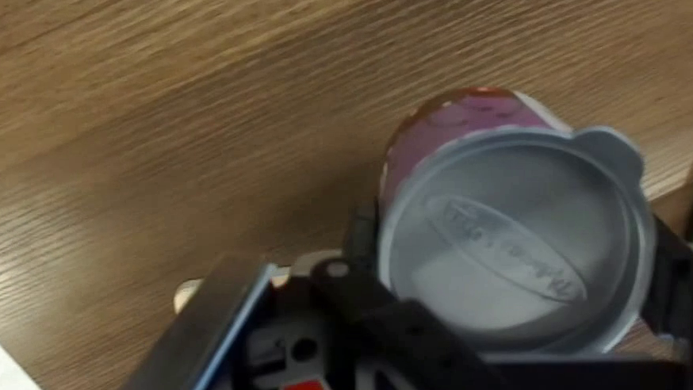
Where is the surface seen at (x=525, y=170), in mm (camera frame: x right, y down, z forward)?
(45, -6, 143)

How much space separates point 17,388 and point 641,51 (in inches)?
15.64

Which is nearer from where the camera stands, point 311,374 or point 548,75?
point 311,374

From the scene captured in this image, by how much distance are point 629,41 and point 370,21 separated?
0.141m

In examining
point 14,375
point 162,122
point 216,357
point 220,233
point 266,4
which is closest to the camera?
point 216,357

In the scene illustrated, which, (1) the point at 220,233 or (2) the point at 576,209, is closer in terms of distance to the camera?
(2) the point at 576,209

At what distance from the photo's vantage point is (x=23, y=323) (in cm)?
33.7

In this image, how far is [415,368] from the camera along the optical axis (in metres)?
0.085

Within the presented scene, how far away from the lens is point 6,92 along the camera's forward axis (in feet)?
0.924

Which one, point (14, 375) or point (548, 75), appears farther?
point (14, 375)

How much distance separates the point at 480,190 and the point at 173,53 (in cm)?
19.0

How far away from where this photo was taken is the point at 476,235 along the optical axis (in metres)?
0.147

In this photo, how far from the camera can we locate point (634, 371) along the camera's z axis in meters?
0.091

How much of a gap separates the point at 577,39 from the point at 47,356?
0.340 meters

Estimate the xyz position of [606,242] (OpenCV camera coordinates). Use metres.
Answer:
(0.066, 0.012, 0.143)

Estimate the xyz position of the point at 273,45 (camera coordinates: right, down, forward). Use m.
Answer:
(-0.035, -0.073, 0.283)

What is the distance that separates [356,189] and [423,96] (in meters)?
0.062

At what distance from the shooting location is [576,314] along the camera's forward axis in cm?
14.6

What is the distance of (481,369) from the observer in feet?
0.273

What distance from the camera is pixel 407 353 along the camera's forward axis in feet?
0.291

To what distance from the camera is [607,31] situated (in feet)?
0.967

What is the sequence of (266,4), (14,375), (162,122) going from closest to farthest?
(266,4), (162,122), (14,375)
